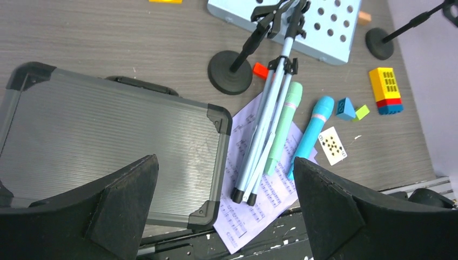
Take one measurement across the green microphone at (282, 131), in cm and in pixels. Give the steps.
Physical size ≈ 23.2 cm
Edges: (269, 175), (298, 83)
Size in pixels = √((298 − 269)² + (175 − 83)²) = 96 px
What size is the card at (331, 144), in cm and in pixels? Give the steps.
Physical size ≈ 8.9 cm
Edges: (324, 130), (339, 161)
Size in pixels = √((339 − 324)² + (161 − 130)²) = 34 px
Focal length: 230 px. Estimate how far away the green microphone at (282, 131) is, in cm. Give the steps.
Distance from the camera = focal length × physical size / size in pixels = 230 × 23.2 / 96 = 55.6 cm
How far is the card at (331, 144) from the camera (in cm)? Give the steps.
Distance from the camera = focal length × physical size / size in pixels = 230 × 8.9 / 34 = 60.2 cm
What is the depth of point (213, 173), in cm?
39.0
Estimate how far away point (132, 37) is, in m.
0.502
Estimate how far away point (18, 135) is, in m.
0.314
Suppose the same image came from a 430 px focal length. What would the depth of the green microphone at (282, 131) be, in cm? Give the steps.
Distance from the camera = focal length × physical size / size in pixels = 430 × 23.2 / 96 = 103.9 cm
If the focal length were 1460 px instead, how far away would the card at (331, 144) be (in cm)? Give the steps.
Distance from the camera = focal length × physical size / size in pixels = 1460 × 8.9 / 34 = 382.2 cm
